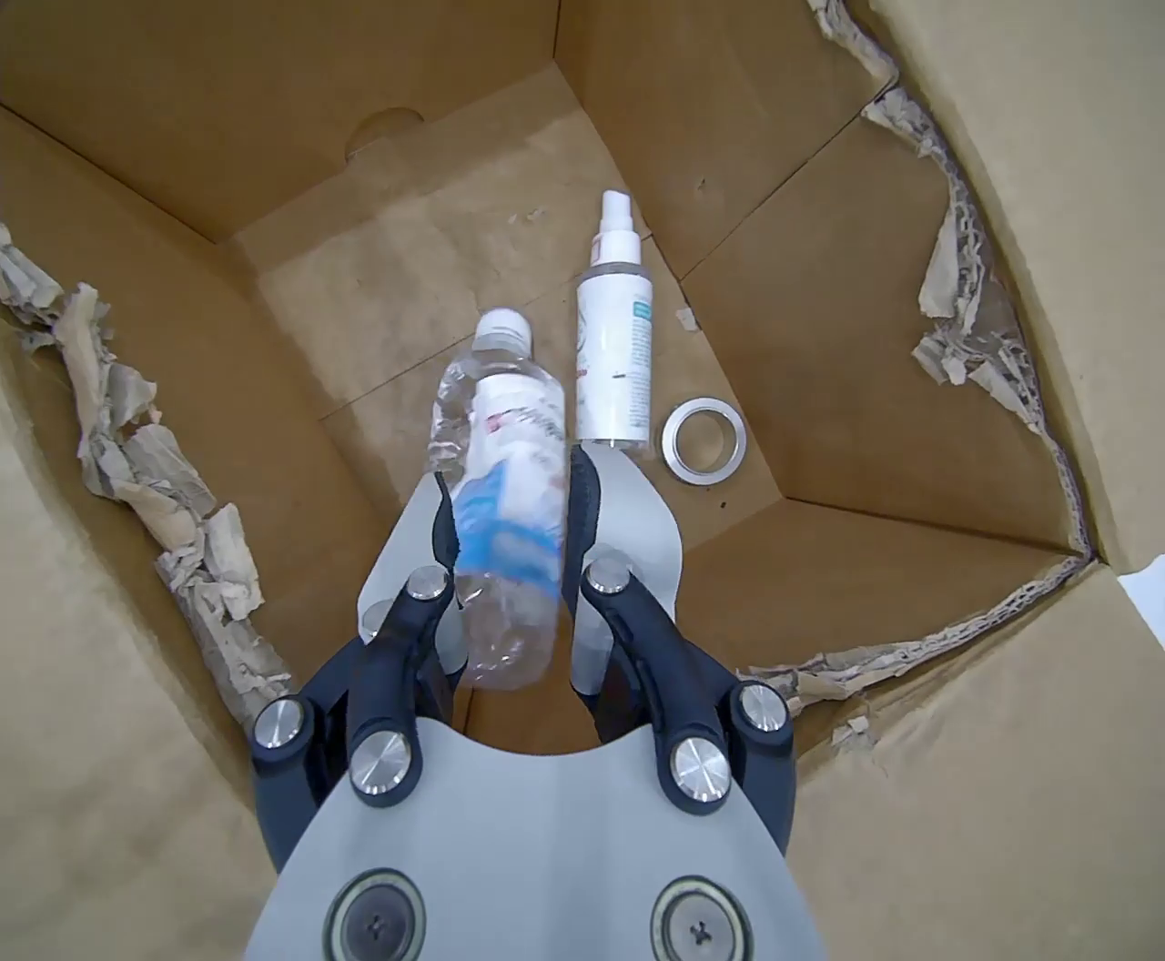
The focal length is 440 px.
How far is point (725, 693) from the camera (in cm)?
6.7
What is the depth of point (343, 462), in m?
0.248
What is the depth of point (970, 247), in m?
0.106
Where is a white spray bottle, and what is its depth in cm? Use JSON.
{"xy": [613, 363], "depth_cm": 22.0}
